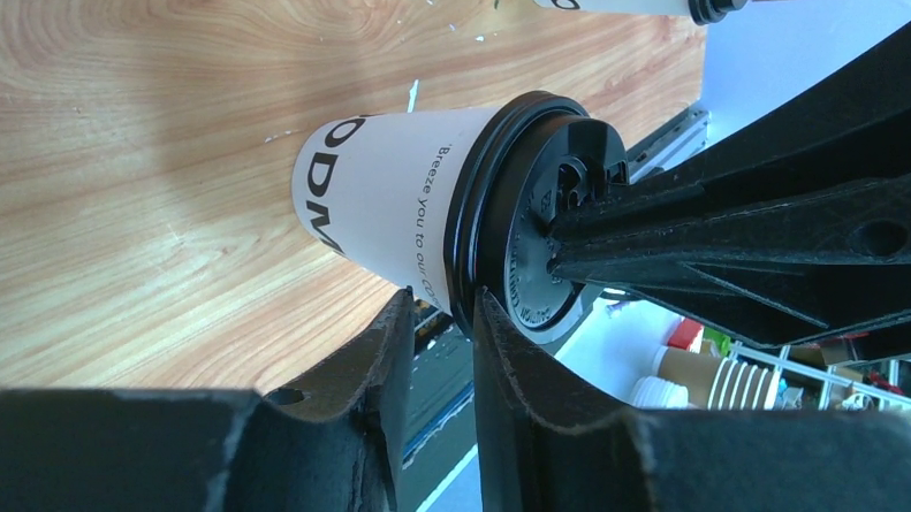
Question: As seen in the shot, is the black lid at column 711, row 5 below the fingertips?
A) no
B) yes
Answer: A) no

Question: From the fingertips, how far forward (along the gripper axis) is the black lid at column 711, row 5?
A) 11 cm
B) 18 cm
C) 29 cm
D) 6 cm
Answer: B) 18 cm

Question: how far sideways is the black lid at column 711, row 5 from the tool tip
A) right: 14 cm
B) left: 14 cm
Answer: A) right: 14 cm

